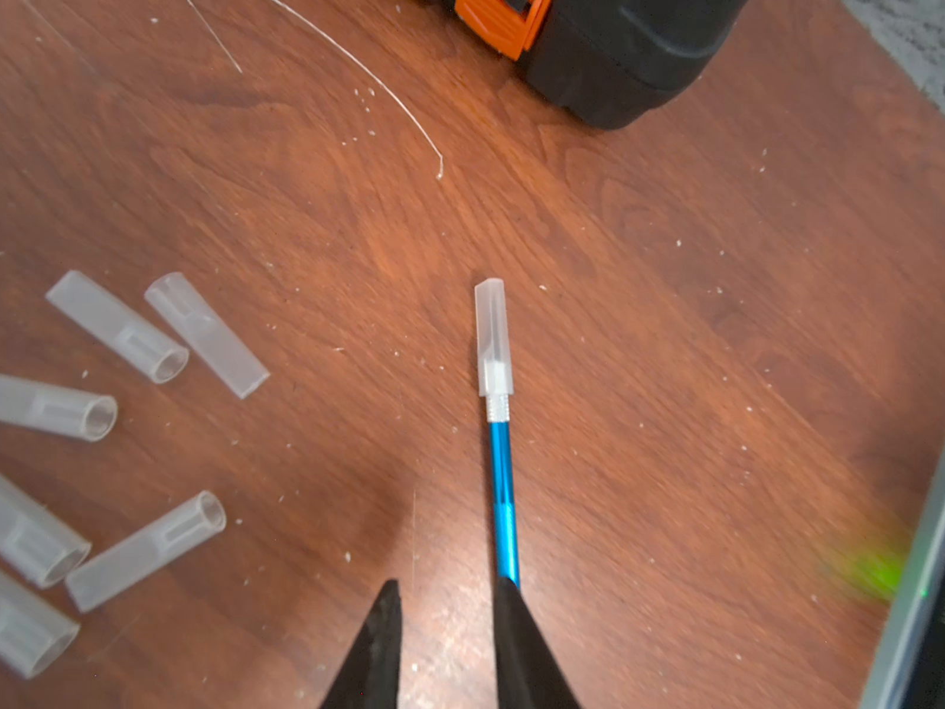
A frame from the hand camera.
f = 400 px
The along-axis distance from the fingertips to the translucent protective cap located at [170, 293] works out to 6.3 cm.
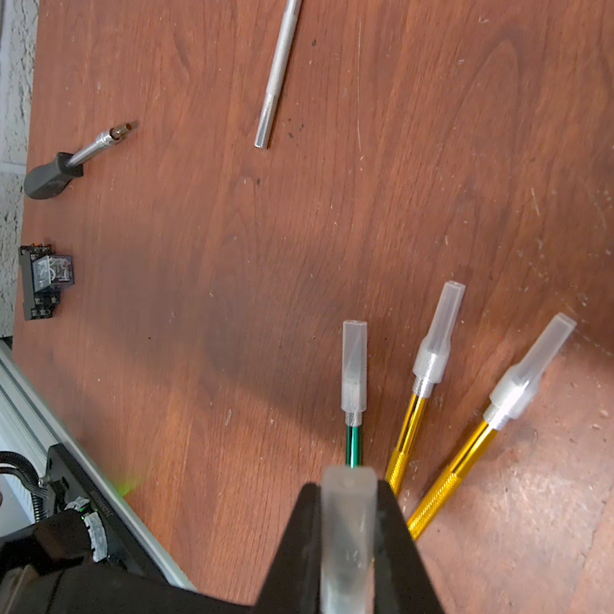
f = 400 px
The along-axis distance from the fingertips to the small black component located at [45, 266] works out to 27.3 cm.
